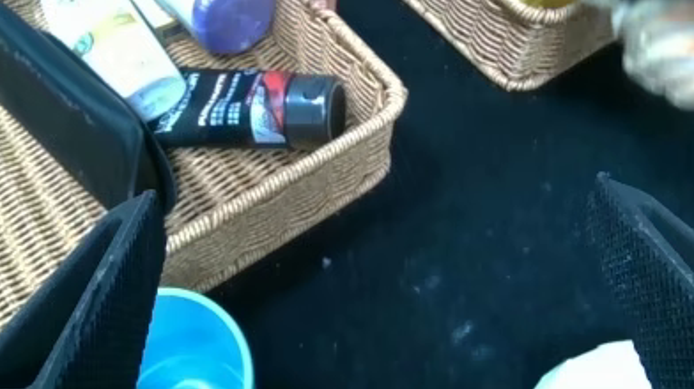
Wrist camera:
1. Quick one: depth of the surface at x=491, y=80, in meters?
0.432
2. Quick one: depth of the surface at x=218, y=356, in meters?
0.279
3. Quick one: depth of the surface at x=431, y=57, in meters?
0.443
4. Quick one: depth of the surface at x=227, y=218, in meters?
0.287
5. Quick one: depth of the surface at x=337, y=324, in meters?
0.324
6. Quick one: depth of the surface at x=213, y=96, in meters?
0.370
